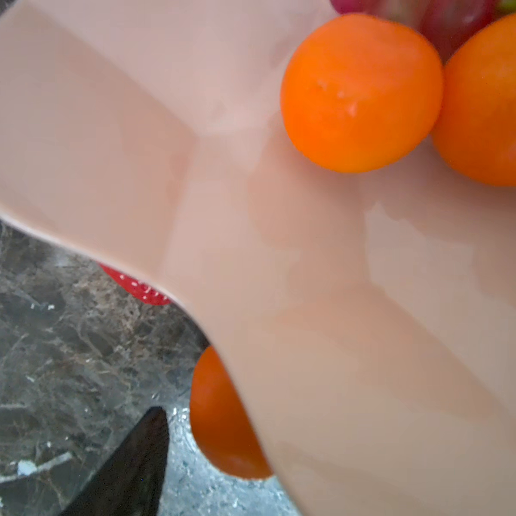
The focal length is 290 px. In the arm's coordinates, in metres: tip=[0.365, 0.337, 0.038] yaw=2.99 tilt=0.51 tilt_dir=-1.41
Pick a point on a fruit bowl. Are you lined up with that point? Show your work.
Fruit bowl: at (426, 316)
Going straight down, the gripper lands at: (244, 419)
Offset right in the image ≈ 0.050 m
Offset up in the image ≈ 0.035 m
Image right, in the arm's axes = (cos(yaw), sin(yaw)) = (cos(2.99), sin(2.99)) = (-0.989, 0.151)
Image up, in the arm's axes = (-sin(yaw), cos(yaw)) = (-0.151, -0.989)
Move = offset right · image right + offset up · image up = 0.050 · (-0.989, 0.151) + 0.035 · (-0.151, -0.989) = (-0.055, -0.027) m
Goal = tip + move = (0.365, 0.337) + (-0.055, -0.027) = (0.310, 0.310) m
Length of the move = √((-0.055)² + (-0.027)²) = 0.061 m
Lined up (within 0.02 m)? 0.061 ≥ 0.02, so no
